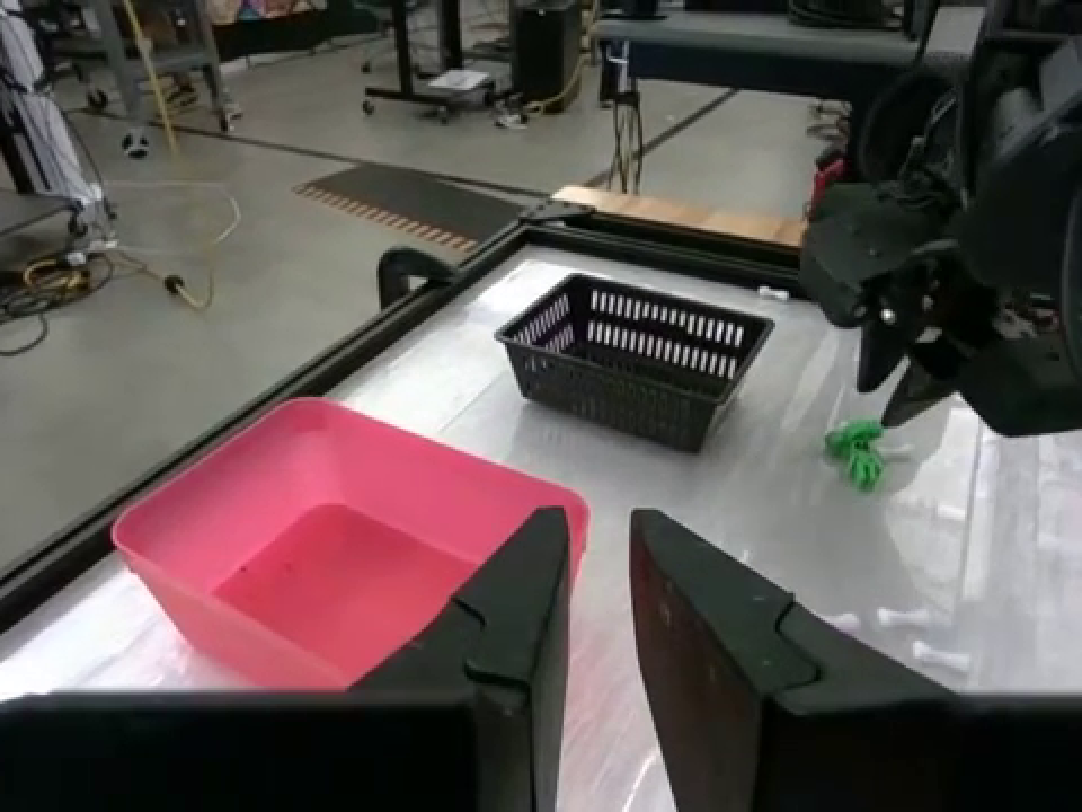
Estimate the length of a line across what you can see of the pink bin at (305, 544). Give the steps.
True span ≈ 15.4 cm
Opposite edges: (172, 617), (485, 461)
Span in the image = √((485 − 172)² + (617 − 461)²) = 350 px
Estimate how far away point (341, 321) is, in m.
2.363
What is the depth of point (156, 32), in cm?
408.9
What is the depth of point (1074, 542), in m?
0.389
